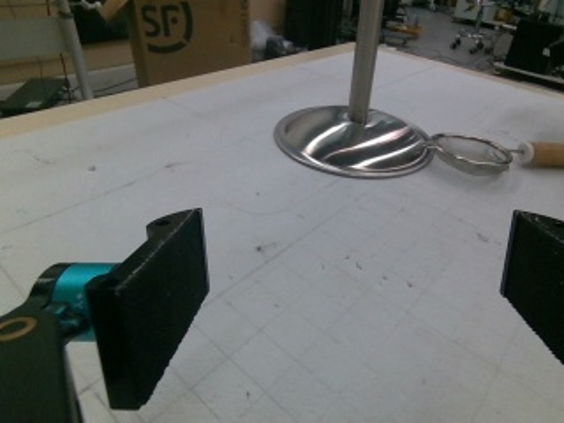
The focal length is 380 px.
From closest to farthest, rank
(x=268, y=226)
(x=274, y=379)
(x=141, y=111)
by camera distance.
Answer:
(x=274, y=379)
(x=268, y=226)
(x=141, y=111)

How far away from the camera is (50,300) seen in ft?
0.26

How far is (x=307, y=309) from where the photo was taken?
0.19 metres

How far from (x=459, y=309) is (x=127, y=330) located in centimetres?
17.8

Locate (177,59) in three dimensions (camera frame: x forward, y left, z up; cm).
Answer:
(172.5, 45.9, 67.5)

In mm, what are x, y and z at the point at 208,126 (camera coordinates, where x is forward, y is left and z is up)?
(367, 68, 81)

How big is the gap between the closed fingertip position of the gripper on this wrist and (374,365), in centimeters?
8.7

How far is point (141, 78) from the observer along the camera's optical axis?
1766 mm

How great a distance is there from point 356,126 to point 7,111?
1883 millimetres

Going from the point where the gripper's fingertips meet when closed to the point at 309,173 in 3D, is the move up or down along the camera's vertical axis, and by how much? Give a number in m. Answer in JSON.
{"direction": "up", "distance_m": 0.037}

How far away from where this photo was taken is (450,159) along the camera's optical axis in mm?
319

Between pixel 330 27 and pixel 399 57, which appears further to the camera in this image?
pixel 330 27

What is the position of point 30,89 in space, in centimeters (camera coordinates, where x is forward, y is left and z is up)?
(192.3, 119.5, 58.7)

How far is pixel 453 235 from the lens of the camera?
0.25 metres

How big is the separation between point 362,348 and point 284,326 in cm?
3.8

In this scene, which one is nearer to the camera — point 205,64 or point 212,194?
point 212,194

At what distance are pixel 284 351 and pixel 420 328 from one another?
0.225ft

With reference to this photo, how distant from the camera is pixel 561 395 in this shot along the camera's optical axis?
156 mm

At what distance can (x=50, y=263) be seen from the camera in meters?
0.21

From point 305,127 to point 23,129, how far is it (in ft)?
0.80

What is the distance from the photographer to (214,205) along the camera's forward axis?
0.864 ft

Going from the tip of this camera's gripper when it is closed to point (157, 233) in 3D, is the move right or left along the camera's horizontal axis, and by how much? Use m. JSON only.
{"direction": "left", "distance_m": 0.048}

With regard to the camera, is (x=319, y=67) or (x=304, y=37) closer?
(x=319, y=67)

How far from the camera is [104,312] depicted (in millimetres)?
68

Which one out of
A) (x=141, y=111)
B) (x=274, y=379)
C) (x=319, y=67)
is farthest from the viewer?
(x=319, y=67)

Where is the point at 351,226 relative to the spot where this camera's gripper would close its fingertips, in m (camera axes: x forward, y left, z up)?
(0.139, -0.026, -0.004)

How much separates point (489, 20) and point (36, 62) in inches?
134.80
